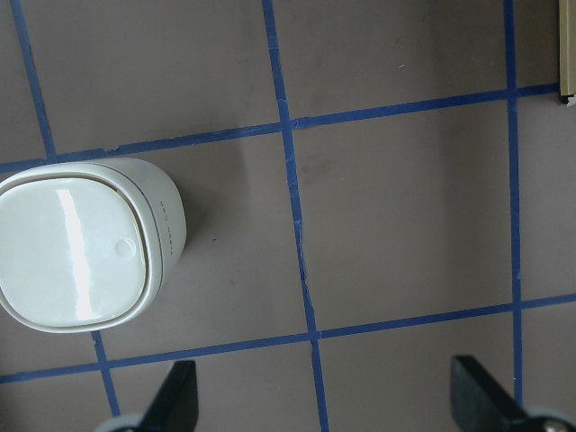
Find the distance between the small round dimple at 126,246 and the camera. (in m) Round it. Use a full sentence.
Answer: In camera coordinates, the small round dimple at 126,246 has a depth of 0.31 m.
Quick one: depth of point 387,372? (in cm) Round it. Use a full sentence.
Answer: In this image, the depth of point 387,372 is roughly 49 cm.
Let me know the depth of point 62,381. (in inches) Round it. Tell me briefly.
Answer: The range from the camera to point 62,381 is 19 in.
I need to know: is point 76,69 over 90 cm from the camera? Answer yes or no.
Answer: no
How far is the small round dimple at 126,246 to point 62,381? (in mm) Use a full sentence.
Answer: A straight line from the small round dimple at 126,246 to point 62,381 would be 282 mm long.
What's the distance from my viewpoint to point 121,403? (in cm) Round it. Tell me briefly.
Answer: Looking through the camera, point 121,403 is about 49 cm away.
